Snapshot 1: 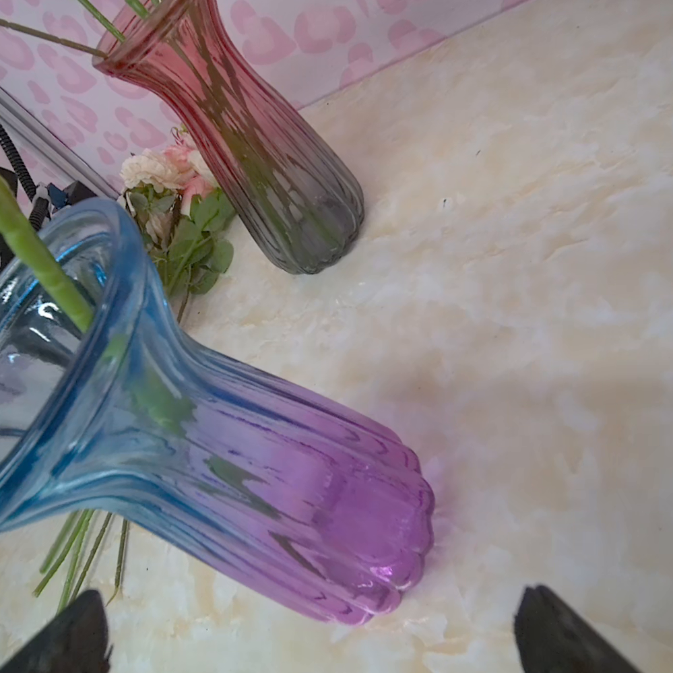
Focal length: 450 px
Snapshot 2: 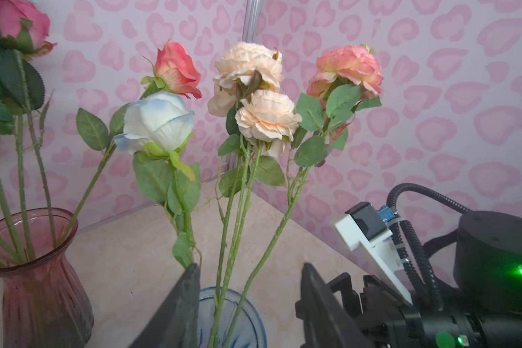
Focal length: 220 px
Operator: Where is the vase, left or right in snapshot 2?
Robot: Left
